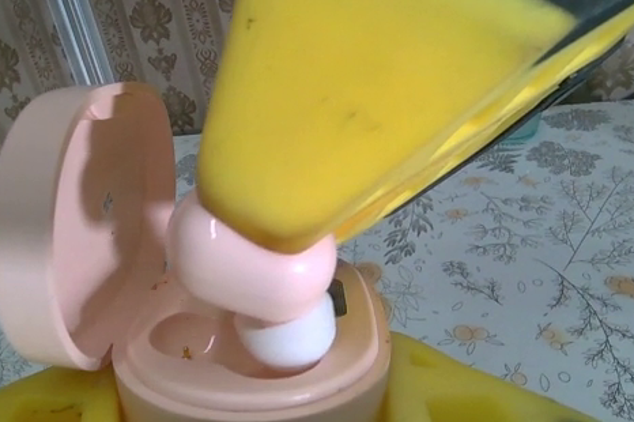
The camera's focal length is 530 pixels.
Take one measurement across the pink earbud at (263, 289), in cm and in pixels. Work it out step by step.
Physical size ≈ 2.2 cm
Opposite edges: (169, 259), (334, 312)
Apparent size = √((334 - 169)² + (312 - 259)²) = 173 px
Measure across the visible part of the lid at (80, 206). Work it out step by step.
Physical size ≈ 3.7 cm
Opposite edges: (55, 364), (100, 87)
Apparent size = √((100 - 55)² + (364 - 87)²) = 281 px
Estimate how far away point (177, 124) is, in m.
0.82
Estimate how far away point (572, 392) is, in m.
0.27
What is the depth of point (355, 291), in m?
0.09
